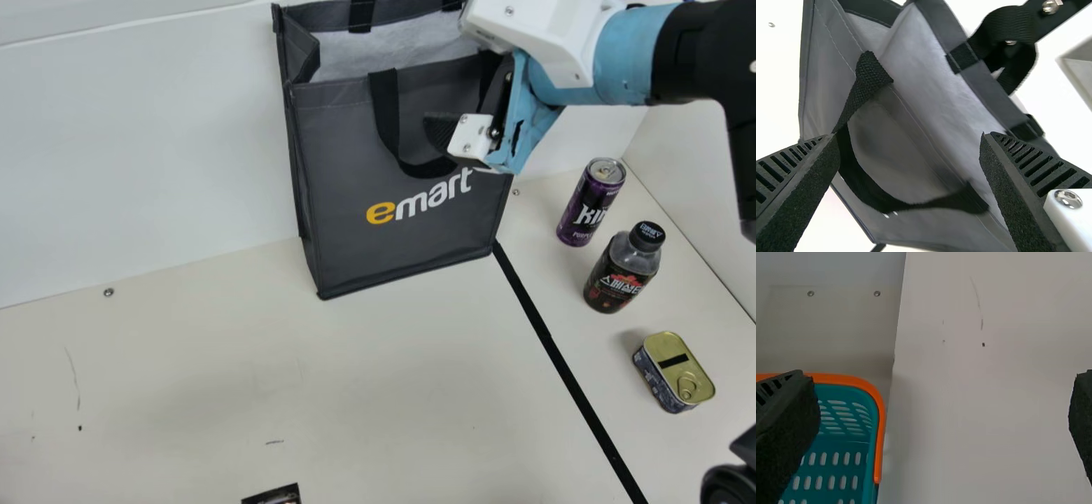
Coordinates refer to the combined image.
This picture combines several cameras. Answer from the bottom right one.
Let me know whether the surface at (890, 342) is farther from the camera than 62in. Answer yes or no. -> no
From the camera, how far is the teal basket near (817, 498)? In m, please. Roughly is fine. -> about 0.56m
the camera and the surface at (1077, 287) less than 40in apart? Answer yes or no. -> yes
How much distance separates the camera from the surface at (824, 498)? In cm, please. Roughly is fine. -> about 56cm
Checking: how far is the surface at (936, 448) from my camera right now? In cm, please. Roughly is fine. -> about 45cm
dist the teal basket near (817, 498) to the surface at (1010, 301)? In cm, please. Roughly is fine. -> about 42cm
